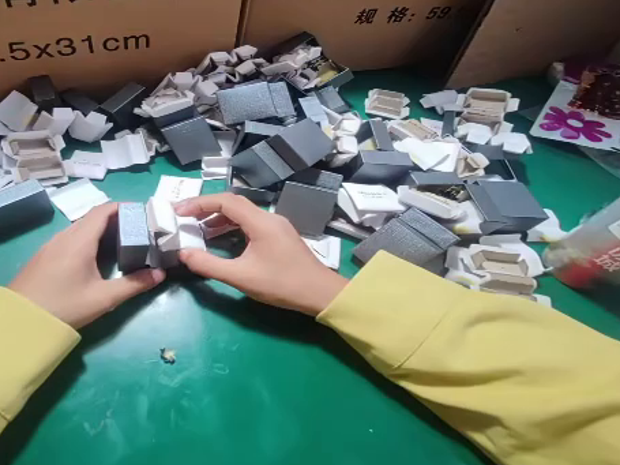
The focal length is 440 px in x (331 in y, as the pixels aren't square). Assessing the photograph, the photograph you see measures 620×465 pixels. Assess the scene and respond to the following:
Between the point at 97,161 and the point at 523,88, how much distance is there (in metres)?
0.622

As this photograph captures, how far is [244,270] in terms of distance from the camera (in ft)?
0.992

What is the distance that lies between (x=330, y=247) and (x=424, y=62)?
37.3cm

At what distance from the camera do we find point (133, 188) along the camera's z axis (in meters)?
0.382

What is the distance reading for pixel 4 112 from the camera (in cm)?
35.0

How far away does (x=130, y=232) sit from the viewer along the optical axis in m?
0.282

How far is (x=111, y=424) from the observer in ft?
0.934

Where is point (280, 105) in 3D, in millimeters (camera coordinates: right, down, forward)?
(-25, -157, 394)

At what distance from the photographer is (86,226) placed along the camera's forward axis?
28.5cm

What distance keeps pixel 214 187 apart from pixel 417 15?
380 mm

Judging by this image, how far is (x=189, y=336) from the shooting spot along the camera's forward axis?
0.326m

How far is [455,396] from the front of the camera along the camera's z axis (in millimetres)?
315

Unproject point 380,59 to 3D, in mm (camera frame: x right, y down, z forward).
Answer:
(93, -283, 528)

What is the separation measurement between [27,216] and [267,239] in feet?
0.643

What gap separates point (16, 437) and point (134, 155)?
10.81 inches

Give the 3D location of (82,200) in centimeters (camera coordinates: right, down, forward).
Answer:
(-20.1, -3.2, 36.1)

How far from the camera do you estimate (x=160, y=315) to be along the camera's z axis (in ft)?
1.092
